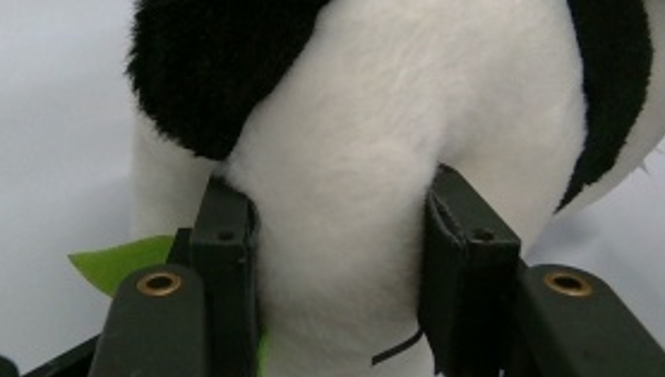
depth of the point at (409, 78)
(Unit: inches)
I'd estimate 4.2 inches.
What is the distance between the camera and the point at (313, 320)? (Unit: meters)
About 0.093 meters.
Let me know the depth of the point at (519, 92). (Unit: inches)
I'd say 4.5 inches.
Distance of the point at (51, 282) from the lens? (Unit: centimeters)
It's about 15.6 centimeters away.
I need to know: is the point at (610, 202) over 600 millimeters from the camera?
no
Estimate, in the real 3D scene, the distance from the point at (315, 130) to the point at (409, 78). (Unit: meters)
About 0.033 meters.
